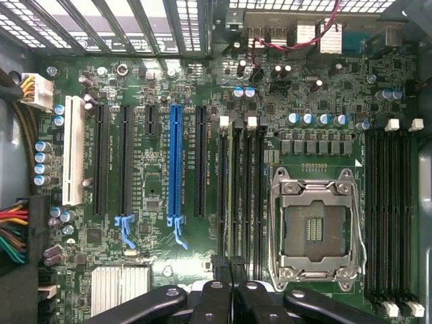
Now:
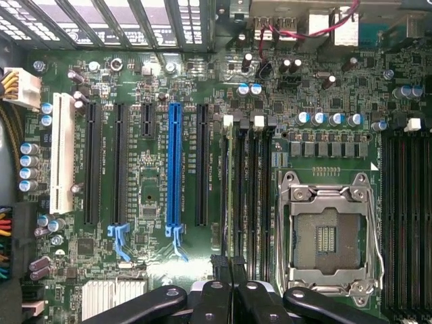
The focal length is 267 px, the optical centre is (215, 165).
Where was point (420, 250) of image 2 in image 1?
[399, 239]
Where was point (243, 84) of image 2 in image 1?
[238, 88]
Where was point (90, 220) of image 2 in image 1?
[99, 211]
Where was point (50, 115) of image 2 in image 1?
[63, 115]
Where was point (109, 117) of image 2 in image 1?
[116, 117]
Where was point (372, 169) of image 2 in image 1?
[356, 165]
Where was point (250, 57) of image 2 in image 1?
[244, 63]
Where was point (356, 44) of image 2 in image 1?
[339, 52]
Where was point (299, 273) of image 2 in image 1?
[289, 260]
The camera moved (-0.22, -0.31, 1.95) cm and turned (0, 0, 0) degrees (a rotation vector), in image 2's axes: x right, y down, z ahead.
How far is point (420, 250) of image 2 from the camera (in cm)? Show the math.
Same point in image 1: (399, 239)
Lens distortion: small
With the camera's turn undone = (399, 239) rotated by (0, 0, 0) degrees = (399, 239)
Parallax in x = 399 - 420 = -21 px
Pixels from centre = 399 - 215 = 184 px
Depth = (focal length × move right - pixels from centre × move ahead) / parallax = (267 × (-0.22) - 184 × 1.95) / (-21) = (-58.74 - 358.8) / (-21) = -417.54 / (-21) = 19.9 cm
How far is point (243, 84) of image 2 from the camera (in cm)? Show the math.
Same point in image 1: (238, 88)
Lens distortion: small
With the camera's turn undone = (238, 88) rotated by (0, 0, 0) degrees = (238, 88)
Parallax in x = 238 - 243 = -5 px, too small to triangulate
Depth by eye ≈ 20.2 cm
